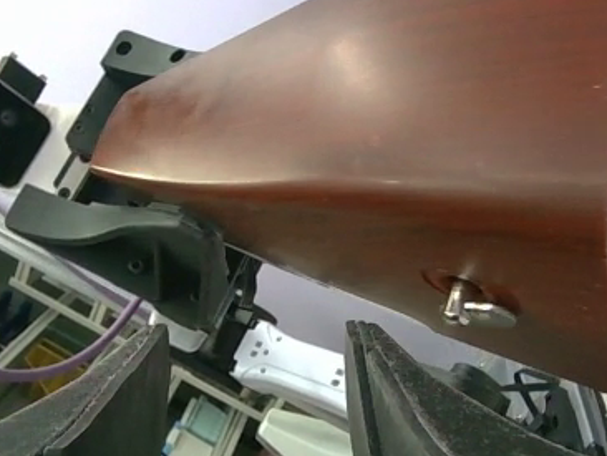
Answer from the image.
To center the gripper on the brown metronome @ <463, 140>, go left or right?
right
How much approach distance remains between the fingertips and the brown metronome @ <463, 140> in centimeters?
1.1
